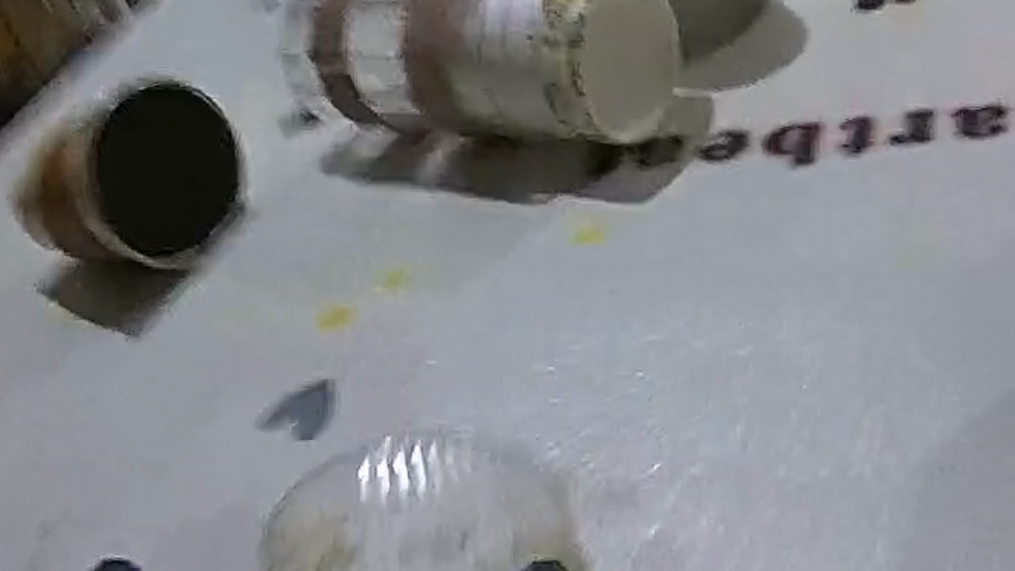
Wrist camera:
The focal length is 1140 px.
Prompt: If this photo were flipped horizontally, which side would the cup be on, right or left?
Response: right

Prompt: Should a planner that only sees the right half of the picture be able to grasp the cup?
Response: no

